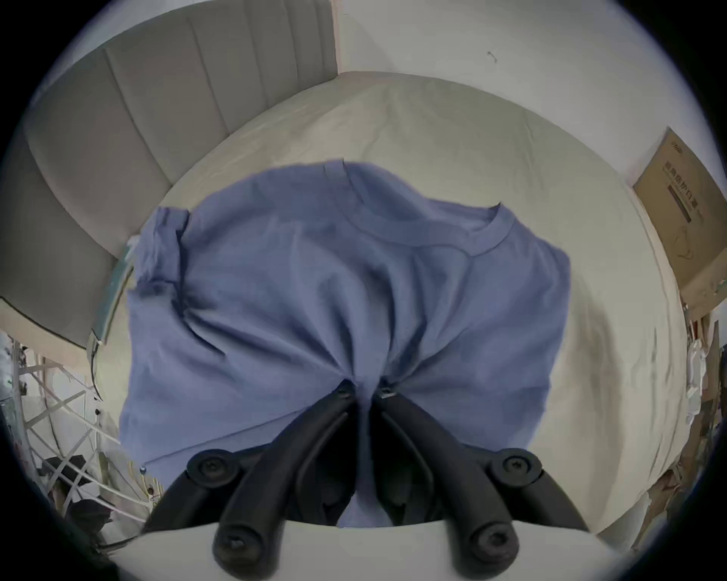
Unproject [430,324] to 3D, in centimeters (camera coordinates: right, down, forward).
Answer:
(4.6, 2.3, 14.4)

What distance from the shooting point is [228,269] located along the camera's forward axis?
0.166 meters

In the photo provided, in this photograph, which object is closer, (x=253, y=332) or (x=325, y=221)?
(x=253, y=332)

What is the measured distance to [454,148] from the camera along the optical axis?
9.58 inches

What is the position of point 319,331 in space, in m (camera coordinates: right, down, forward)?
(-0.030, 0.027, 0.141)

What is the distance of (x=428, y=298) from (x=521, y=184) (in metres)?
0.232

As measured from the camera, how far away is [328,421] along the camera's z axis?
0.071 metres

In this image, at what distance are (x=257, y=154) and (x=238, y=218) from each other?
0.494 feet

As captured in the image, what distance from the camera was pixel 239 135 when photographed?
305 mm

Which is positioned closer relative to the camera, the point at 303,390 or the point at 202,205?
the point at 303,390

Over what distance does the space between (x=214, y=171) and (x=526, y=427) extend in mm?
487

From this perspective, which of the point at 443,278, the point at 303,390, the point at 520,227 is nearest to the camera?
the point at 303,390

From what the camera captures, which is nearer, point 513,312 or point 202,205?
point 513,312

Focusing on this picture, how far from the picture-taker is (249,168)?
0.237 metres

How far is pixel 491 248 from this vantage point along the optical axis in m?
0.171

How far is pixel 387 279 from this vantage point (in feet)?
0.519

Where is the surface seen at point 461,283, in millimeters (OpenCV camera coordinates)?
(75, -6, 154)

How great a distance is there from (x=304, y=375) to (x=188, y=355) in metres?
0.112

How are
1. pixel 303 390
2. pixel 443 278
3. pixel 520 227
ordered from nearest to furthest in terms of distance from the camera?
pixel 303 390 < pixel 443 278 < pixel 520 227

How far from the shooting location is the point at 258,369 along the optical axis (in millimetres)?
134

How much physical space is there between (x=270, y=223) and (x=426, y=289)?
0.147 meters

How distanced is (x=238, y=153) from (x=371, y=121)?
0.222 meters

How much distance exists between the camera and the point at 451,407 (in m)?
0.124
